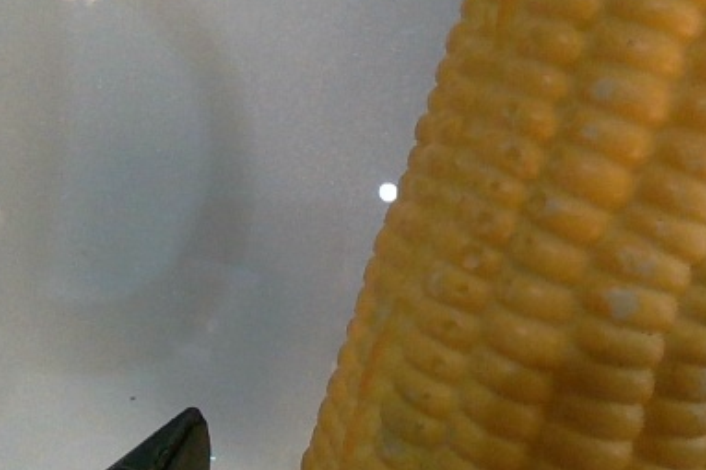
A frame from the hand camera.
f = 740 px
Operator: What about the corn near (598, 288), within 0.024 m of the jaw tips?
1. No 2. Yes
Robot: 1. No
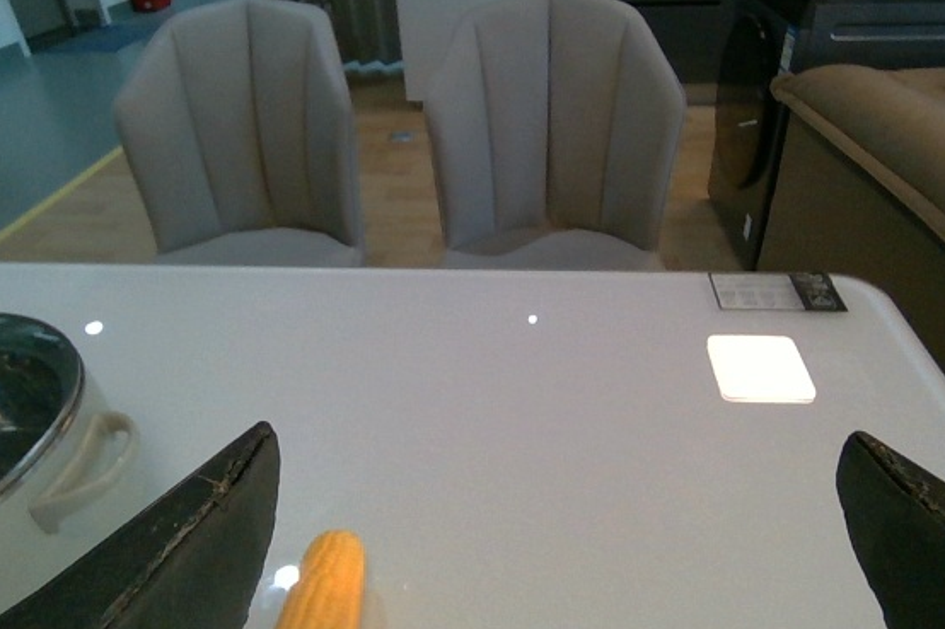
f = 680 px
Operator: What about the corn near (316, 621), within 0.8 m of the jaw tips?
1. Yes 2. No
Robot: 1. Yes
